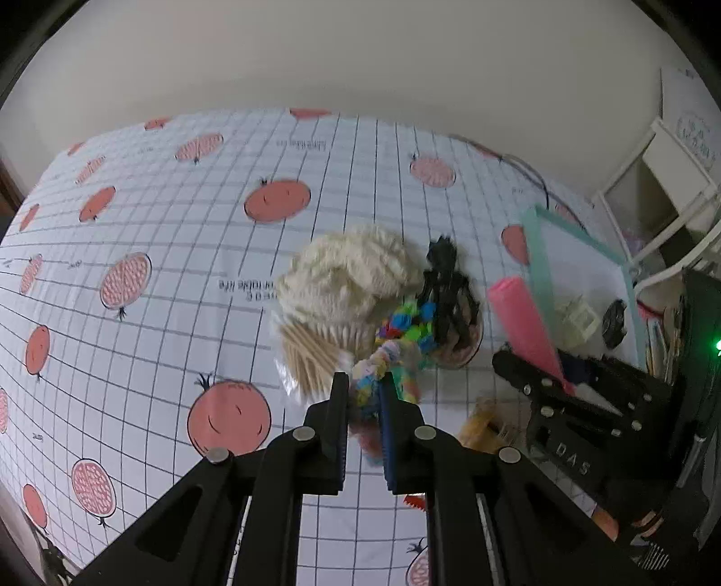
**What's the camera depth reading for the pomegranate-print cloth at (134, 225)?**
22.9 cm

**Which is the more faraway one, point (392, 115) or point (203, 249)?**
Point (392, 115)

**am i right that point (313, 421) is further from camera than point (376, 254)
Return a boolean.**
False

